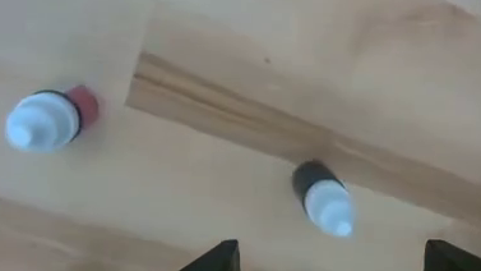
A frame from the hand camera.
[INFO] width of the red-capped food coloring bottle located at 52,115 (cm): 1.8
